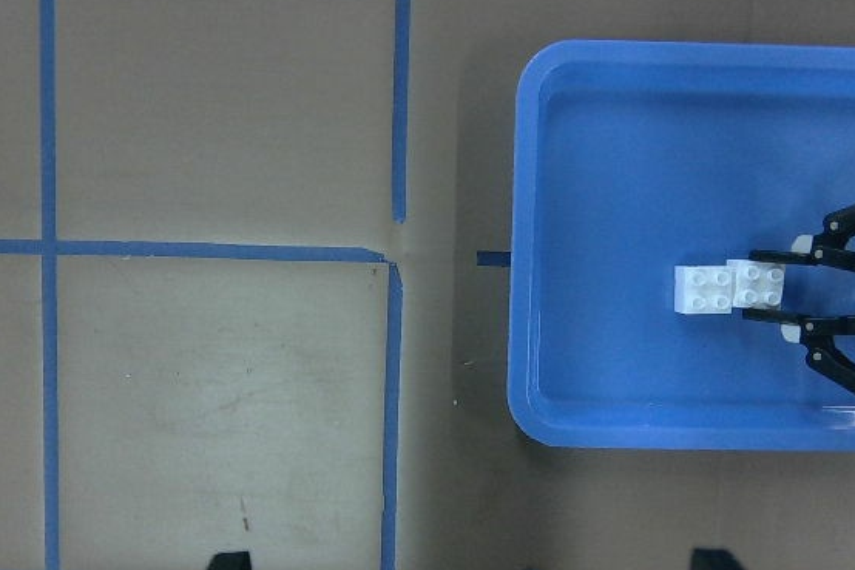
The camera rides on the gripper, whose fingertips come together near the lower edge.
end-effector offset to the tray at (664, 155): Right: 15.4 cm; up: 11.9 cm; forward: 35.0 cm.
